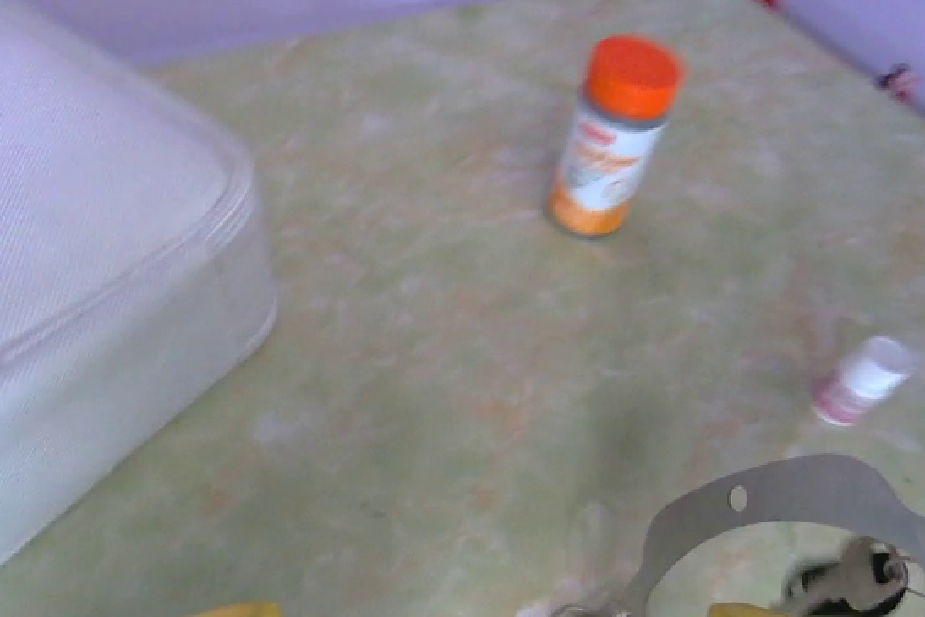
- Sorting the small white cap at [866, 377] and the orange-capped bottle at [616, 134] by pixel row counted from the top, largest first, which ends up first in the list: the orange-capped bottle at [616, 134] or the small white cap at [866, 377]?
- The small white cap.
- After a horizontal flip of this frame, like a selfie preview, where would the orange-capped bottle at [616, 134] appear: right or left?
- Left.
- Which has less clearance from the photo's top edge, the small white cap at [866, 377] or the orange-capped bottle at [616, 134]?
- The orange-capped bottle.
- Is it true that the part of the curved grey metal plate at [788, 497] is anywhere but the left half of the image?
- Yes.
- If someone who confuses left with right were asked to point at the object on the right here, which would they point at, the orange-capped bottle at [616, 134] or the small white cap at [866, 377]?
- The orange-capped bottle.
